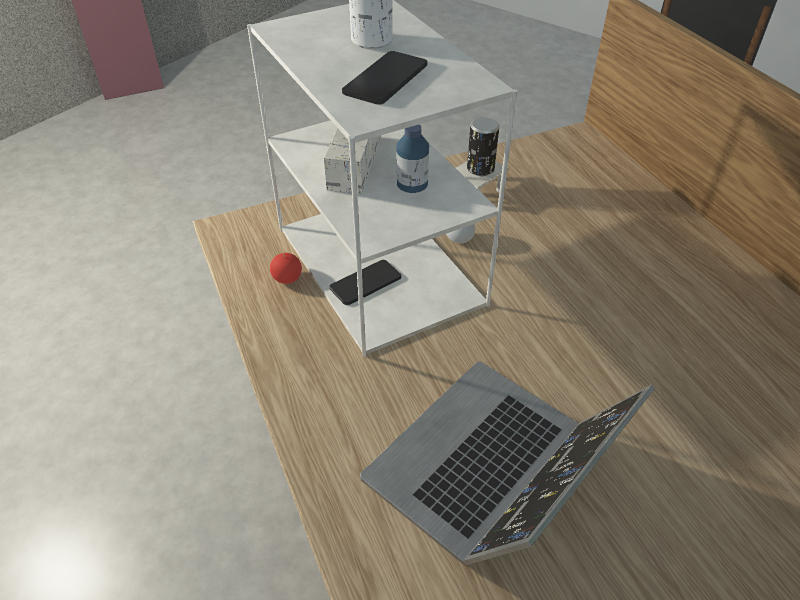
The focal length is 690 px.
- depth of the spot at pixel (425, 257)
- roughly 150 cm
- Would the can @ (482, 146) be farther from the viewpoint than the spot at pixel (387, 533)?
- yes
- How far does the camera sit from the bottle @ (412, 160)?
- roughly 123 cm
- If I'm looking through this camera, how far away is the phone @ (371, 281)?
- roughly 144 cm
